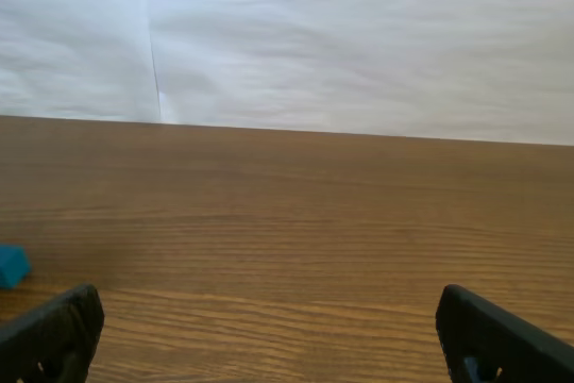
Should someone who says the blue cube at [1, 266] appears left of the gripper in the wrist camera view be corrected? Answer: No
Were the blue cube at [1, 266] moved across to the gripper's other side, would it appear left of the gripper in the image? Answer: No
